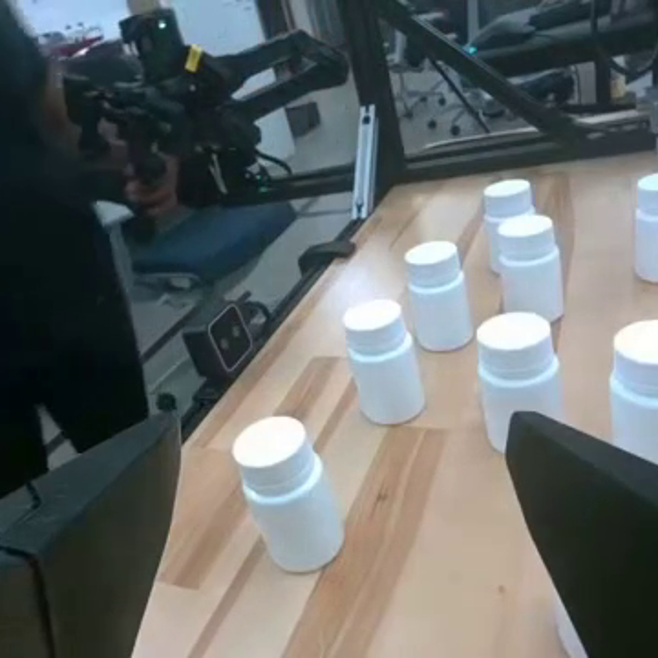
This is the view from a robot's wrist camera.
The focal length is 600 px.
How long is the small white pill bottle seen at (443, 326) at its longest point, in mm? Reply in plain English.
I'd put the small white pill bottle seen at (443, 326) at 77 millimetres.
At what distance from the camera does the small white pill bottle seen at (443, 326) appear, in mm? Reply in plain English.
The small white pill bottle seen at (443, 326) sits about 413 millimetres away.
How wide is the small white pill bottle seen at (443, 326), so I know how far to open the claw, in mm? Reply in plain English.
37 millimetres or so.
